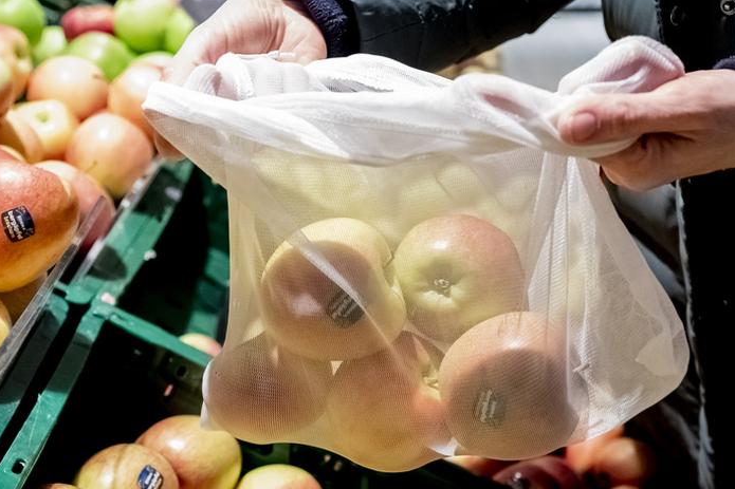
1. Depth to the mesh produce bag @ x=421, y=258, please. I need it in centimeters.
50.6 cm
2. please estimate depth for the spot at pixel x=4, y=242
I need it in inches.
25.7 in
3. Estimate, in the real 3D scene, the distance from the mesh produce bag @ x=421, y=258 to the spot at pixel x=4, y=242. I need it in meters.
0.257 m
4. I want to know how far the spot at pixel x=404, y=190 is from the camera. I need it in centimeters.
51.1 cm
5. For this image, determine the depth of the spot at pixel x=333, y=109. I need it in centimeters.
47.9 cm
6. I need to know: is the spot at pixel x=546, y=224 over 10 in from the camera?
yes
